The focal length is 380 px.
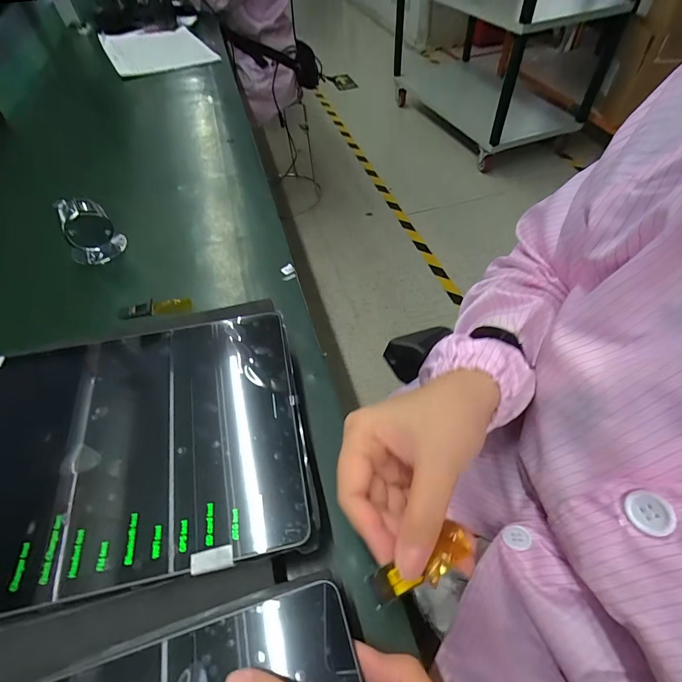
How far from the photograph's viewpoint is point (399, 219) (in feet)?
5.87

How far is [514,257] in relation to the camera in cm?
35.8

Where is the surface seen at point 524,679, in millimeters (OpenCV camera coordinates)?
(128, 234, 262)

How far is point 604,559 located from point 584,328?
0.395 feet

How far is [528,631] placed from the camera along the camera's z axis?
27.1 cm

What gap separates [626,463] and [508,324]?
119 mm

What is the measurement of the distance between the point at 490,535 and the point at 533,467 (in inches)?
3.24

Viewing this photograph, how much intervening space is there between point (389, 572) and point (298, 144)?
5.212 feet

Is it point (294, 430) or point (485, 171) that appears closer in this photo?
point (294, 430)

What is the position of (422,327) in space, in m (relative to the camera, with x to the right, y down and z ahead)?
(0.295, -0.051, 1.365)

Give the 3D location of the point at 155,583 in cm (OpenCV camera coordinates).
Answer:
(-9.0, 11.7, 18.3)

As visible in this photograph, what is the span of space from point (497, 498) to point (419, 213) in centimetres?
174.3

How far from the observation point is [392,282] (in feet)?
4.79

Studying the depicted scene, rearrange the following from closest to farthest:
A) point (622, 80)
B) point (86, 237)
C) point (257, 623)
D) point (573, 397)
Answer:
1. point (257, 623)
2. point (573, 397)
3. point (86, 237)
4. point (622, 80)

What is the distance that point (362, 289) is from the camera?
1.43 metres

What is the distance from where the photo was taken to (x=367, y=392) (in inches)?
44.73

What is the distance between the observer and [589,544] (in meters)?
0.20

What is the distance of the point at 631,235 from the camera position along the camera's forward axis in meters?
0.20

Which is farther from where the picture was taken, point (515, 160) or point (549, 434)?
point (515, 160)

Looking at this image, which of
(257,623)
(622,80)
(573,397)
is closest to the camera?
(257,623)

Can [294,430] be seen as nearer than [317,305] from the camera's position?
Yes

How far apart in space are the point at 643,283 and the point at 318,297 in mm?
1186

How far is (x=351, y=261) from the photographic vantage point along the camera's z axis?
156.9 cm
